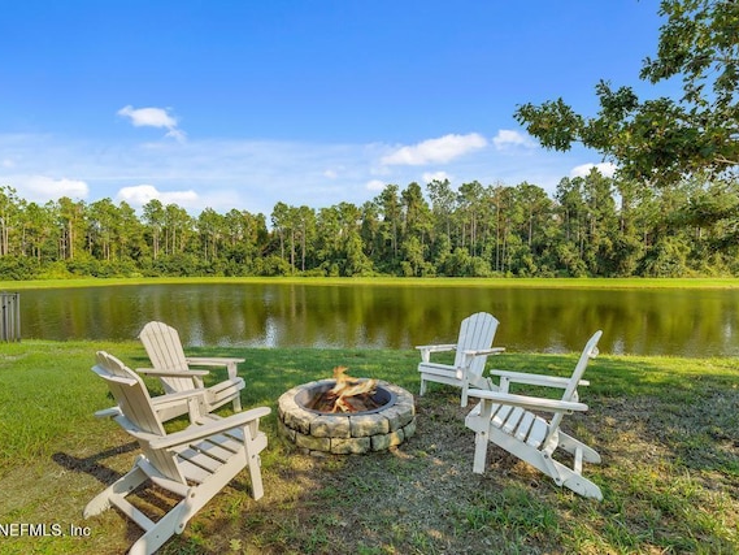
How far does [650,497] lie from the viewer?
8.24 ft

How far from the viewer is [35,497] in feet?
8.08

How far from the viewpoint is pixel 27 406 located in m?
3.74

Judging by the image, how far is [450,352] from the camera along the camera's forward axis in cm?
763

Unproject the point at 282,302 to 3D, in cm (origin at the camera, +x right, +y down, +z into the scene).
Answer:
(-548, 154, 2350)

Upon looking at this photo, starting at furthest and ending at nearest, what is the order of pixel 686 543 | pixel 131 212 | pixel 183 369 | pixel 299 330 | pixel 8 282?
pixel 131 212, pixel 8 282, pixel 299 330, pixel 183 369, pixel 686 543

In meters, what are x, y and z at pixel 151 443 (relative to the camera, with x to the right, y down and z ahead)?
(-1.12, 0.85, 1.90)

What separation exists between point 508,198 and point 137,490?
52330 mm

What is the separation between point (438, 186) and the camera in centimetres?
5336

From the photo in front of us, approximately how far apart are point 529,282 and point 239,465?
126 feet

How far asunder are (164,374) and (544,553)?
3175 millimetres

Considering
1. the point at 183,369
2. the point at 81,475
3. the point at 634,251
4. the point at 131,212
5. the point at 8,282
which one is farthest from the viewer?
the point at 131,212

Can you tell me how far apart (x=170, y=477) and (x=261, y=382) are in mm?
2857

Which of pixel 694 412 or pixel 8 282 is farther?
pixel 8 282

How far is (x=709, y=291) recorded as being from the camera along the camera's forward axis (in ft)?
97.5

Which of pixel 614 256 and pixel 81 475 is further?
pixel 614 256

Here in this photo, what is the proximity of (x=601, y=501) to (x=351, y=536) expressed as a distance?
1.62m

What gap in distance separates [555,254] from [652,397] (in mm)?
43500

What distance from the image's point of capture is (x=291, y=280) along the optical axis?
42.9m

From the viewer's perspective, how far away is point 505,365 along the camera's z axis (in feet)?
20.4

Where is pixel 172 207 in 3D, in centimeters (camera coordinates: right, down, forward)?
(-2719, -964, 5109)

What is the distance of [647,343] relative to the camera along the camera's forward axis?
11967mm

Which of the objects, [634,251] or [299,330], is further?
[634,251]
